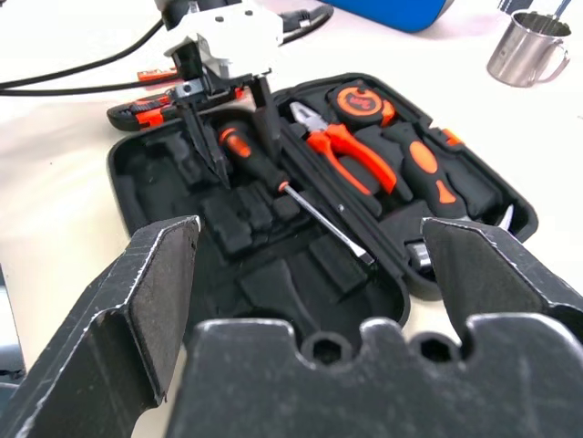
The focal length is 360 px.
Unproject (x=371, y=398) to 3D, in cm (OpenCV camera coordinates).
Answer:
(0.9, 2.0, 4.1)

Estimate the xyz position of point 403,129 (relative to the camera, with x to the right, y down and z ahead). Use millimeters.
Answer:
(108, -83, 341)

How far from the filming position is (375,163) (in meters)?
0.310

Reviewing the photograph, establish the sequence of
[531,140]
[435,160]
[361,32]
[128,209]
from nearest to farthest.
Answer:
[128,209]
[435,160]
[531,140]
[361,32]

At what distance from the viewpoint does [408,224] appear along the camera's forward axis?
0.913 ft

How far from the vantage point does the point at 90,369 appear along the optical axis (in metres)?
0.054

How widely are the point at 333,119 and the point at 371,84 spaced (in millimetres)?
75

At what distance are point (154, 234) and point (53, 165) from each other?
1.002ft

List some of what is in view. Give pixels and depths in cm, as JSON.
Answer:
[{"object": "orange-and-black grip", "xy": [265, 168], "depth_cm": 30.1}]

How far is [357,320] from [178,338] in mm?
180

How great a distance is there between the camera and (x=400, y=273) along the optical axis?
24.8 cm

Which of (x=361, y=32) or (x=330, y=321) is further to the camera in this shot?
(x=361, y=32)

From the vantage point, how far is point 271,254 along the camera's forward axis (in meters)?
0.264

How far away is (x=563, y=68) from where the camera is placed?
1.510 ft

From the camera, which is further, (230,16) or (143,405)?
(230,16)

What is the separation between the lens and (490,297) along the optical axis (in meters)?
0.071

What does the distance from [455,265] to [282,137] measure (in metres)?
0.249

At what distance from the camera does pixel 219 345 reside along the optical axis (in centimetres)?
4.7
